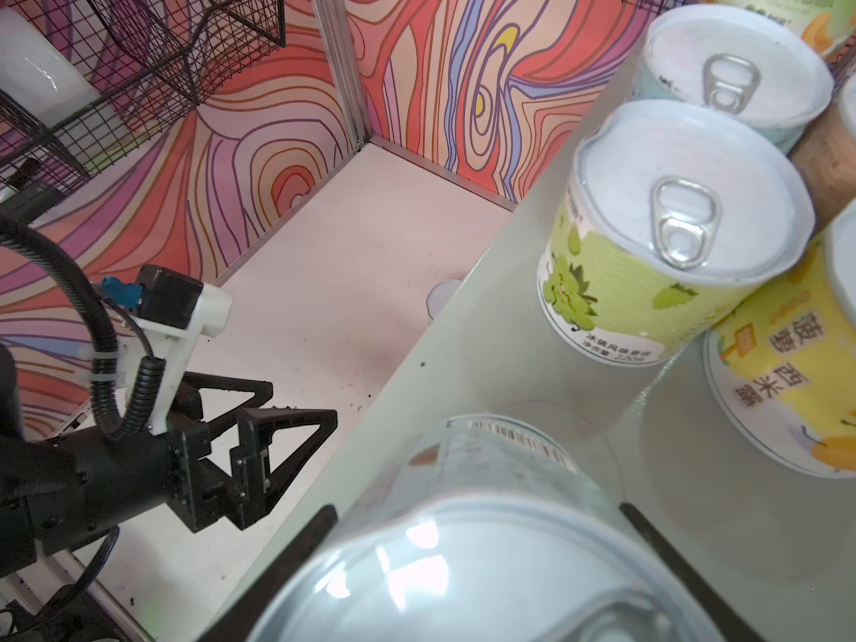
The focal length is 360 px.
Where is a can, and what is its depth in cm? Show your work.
Pixel: (682, 219)
Edges: (589, 138), (724, 314)
Size in the image = √((724 - 589)² + (314 - 138)²) = 222 px
Actual size ≈ 7.1 cm
Depth = focal length · actual size / size in the image = 360 · 7.1 / 222 = 11.5 cm
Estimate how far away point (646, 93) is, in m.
0.151
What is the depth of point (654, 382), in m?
0.152
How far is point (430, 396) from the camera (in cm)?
14.7
